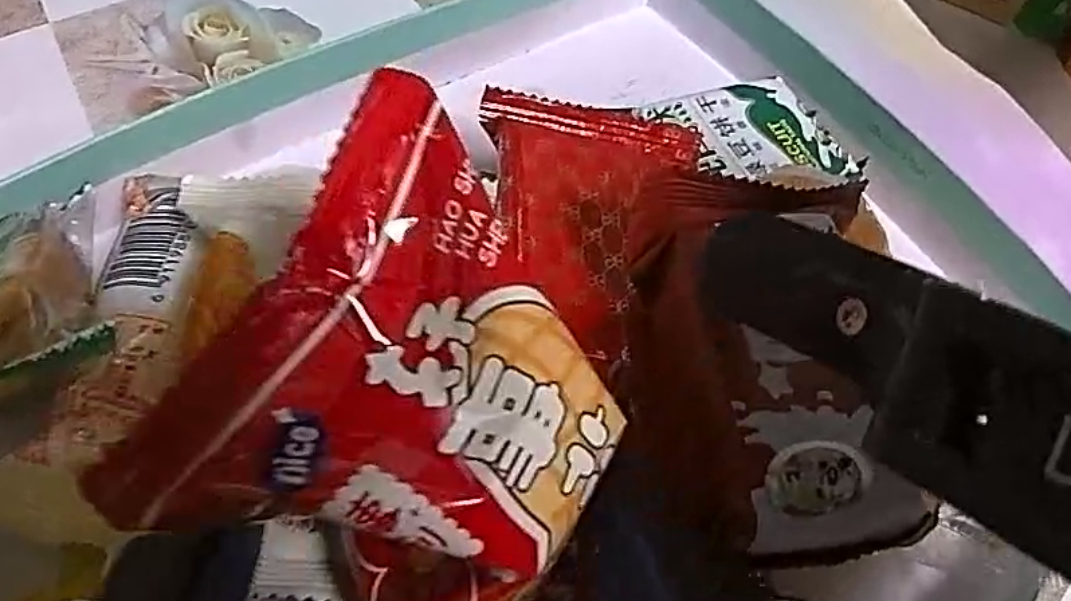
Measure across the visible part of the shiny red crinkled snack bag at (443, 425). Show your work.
Real size ≈ 4.8 cm
Endpoints: (257, 293), (575, 519)
Apparent size = √((575 - 257)² + (519 - 293)²) = 390 px
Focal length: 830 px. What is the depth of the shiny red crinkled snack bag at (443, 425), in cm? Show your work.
Distance from the camera = focal length · real size / apparent size = 830 · 4.8 / 390 = 10.2 cm
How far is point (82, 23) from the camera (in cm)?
25.6
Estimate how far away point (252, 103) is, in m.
0.22
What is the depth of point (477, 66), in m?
0.27
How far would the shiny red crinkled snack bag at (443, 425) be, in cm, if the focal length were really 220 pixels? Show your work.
Distance from the camera = focal length · real size / apparent size = 220 · 4.8 / 390 = 2.7 cm
